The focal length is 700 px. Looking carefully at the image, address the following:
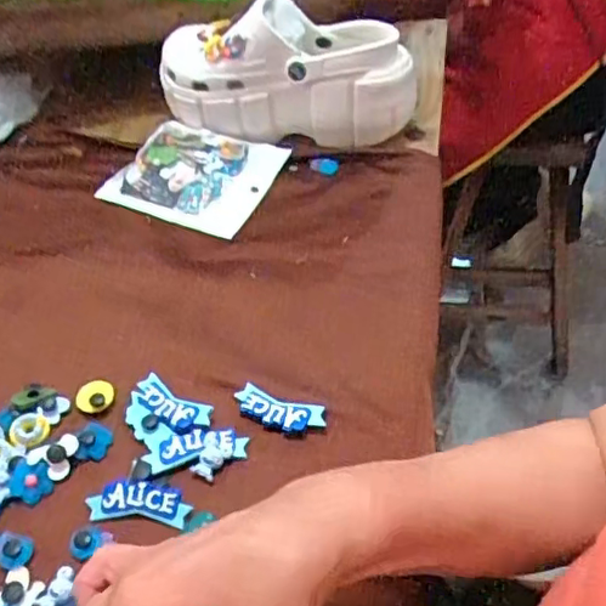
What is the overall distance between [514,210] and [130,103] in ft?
2.146

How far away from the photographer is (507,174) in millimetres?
1021

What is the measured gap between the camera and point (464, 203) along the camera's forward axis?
1.091m

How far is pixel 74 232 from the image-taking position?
0.590 meters

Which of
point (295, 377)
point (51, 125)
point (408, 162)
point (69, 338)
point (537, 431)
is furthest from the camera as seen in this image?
point (51, 125)

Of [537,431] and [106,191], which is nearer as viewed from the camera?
[537,431]

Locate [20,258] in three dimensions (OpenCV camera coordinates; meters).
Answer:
(-0.234, -0.037, 0.581)

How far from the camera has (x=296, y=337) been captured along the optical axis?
0.496m

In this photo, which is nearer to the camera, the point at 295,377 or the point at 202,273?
the point at 295,377

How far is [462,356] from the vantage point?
1.261 m

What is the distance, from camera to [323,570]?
261 mm

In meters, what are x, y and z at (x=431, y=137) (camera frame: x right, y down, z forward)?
(0.120, -0.153, 0.647)

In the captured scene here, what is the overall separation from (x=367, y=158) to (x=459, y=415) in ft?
2.335

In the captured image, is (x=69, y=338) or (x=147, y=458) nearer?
(x=147, y=458)

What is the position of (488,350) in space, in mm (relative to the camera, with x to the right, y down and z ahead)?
(337, 86, 1256)

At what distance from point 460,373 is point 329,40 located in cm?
80.2

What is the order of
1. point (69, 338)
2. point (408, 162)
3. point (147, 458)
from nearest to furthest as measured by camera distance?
point (147, 458), point (69, 338), point (408, 162)

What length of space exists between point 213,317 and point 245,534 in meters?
0.263

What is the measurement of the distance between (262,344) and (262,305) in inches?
1.49

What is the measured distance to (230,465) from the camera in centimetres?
42.5

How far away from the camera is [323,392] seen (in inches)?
18.02

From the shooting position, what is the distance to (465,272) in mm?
1160

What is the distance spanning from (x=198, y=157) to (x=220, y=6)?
17.6cm
